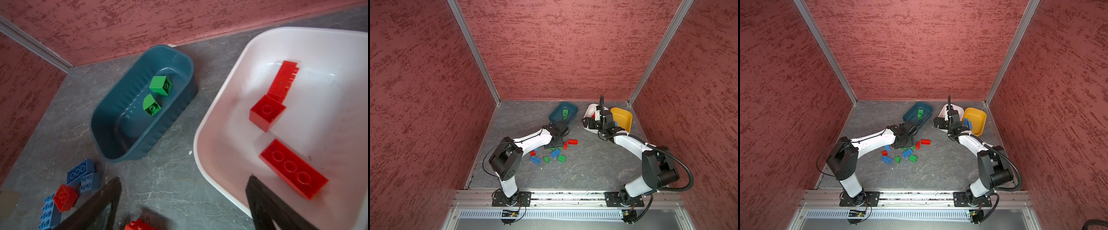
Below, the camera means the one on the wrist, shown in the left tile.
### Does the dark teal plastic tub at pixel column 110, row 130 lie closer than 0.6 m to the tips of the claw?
Yes.

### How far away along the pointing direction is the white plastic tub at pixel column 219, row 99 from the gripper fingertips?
4.7 in.

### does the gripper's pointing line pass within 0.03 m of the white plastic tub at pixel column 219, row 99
No.

